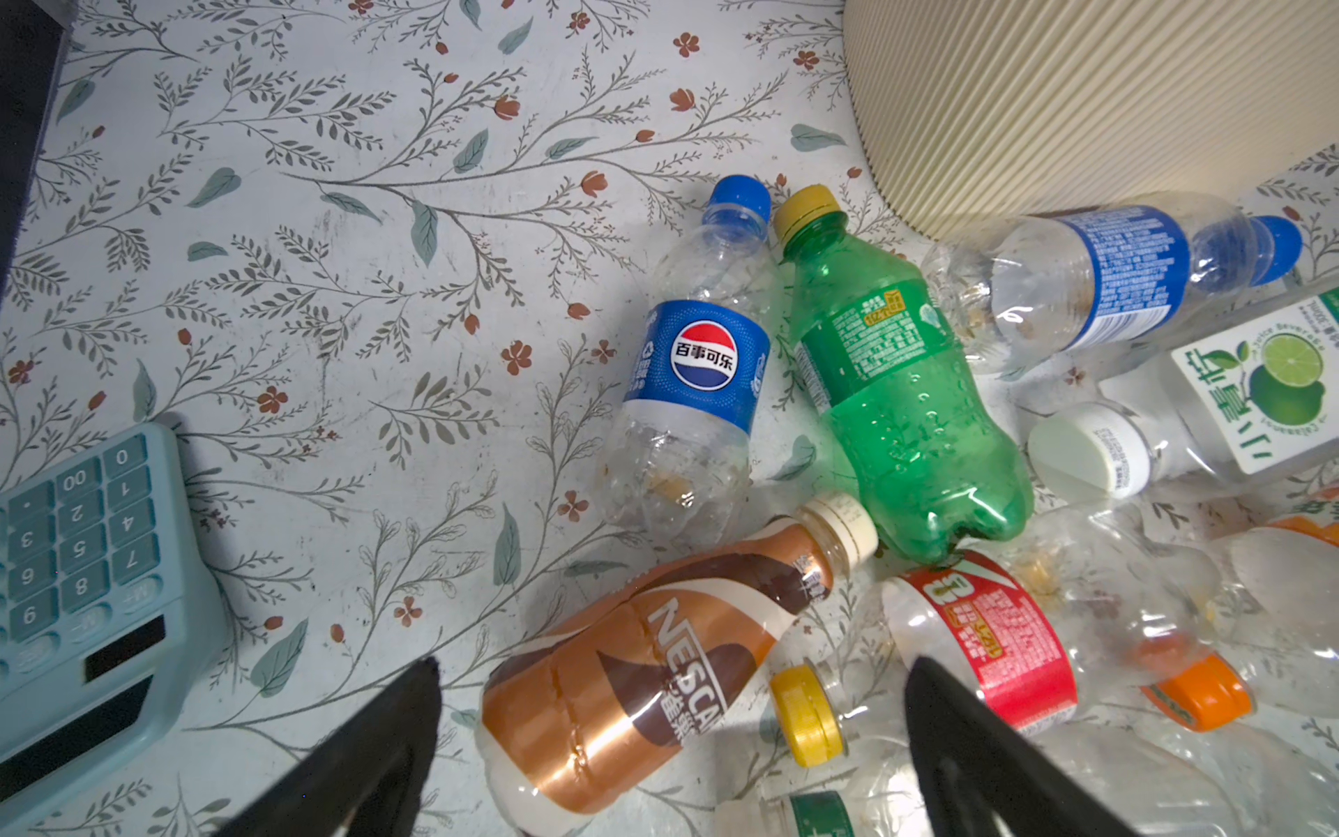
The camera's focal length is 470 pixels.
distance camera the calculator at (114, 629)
Roughly 19.6 centimeters from the viewpoint.

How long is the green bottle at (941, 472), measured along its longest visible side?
I make the green bottle at (941, 472) about 15.3 centimeters.

